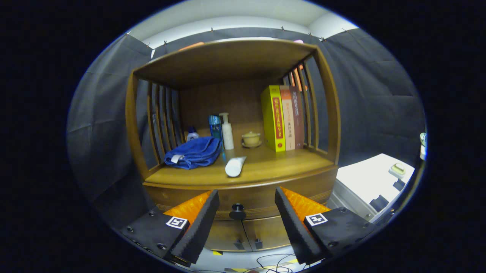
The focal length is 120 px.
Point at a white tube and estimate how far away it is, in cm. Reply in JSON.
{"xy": [234, 166], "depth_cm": 28.8}
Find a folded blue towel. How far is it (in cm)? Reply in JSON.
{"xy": [194, 152], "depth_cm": 37.2}
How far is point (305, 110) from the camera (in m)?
0.396
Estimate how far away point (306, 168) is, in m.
0.278
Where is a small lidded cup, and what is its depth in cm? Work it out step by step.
Position in the image: (251, 138)
Edges: (241, 141), (260, 138)
Apparent span = √((260 - 241)² + (141 - 138)²) = 19 px
Actual span ≈ 8.6 cm
Depth = focal length × actual span / apparent span = 120 × 8.6 / 19 = 54.3 cm
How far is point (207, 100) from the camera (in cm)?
57.4
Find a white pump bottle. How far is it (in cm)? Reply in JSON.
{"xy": [226, 131], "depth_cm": 55.7}
